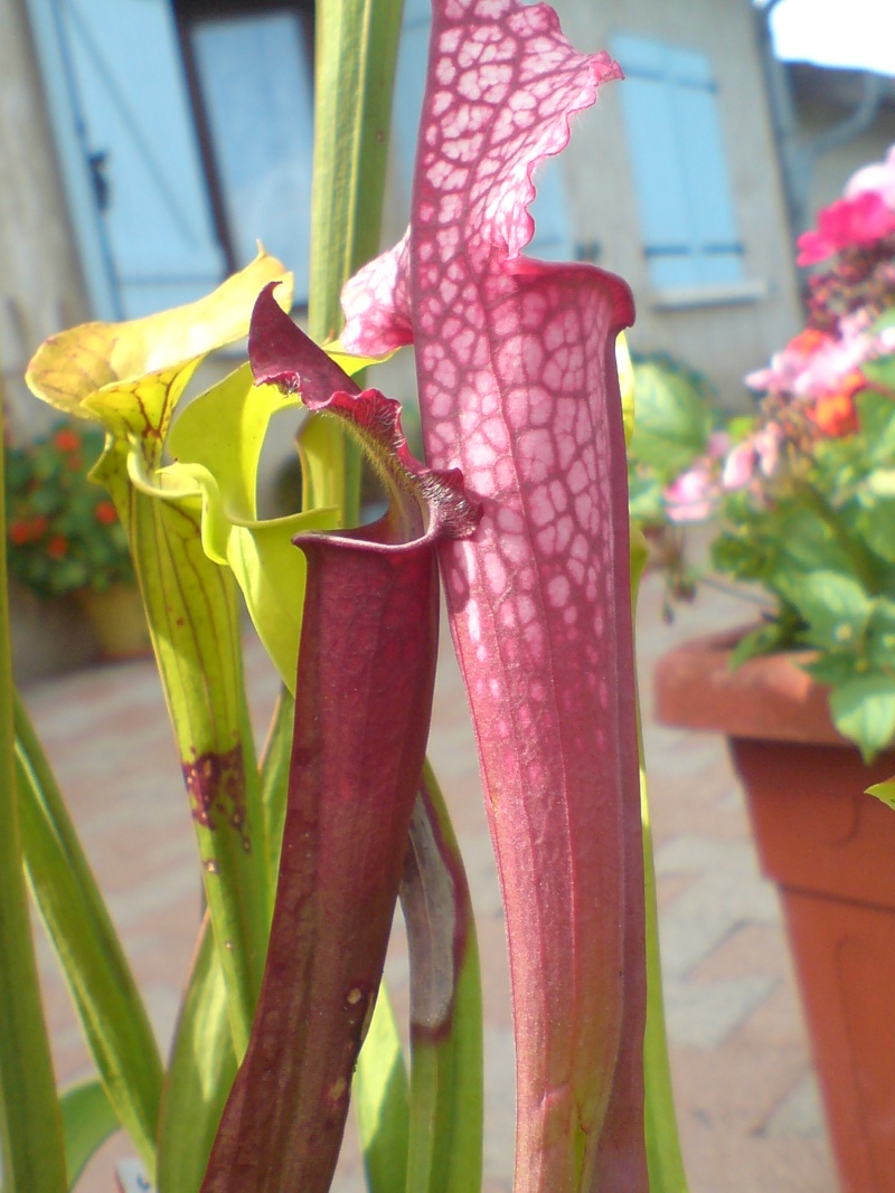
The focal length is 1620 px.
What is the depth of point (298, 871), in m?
0.431
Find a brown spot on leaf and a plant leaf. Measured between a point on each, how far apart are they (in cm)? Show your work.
Brown spot on leaf: at (218, 789), depth ≈ 46.9 cm
Plant leaf: at (181, 593), depth ≈ 47.5 cm
Difference in the image plane ≈ 5.8 cm
Depth difference = 47.5 − 46.9 = 0.6 cm
Total distance = √(difference in the image plane² + depth difference²) = √(5.8² + 0.6²) = 5.8 cm
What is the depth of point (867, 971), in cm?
68.1
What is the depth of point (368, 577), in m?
0.428
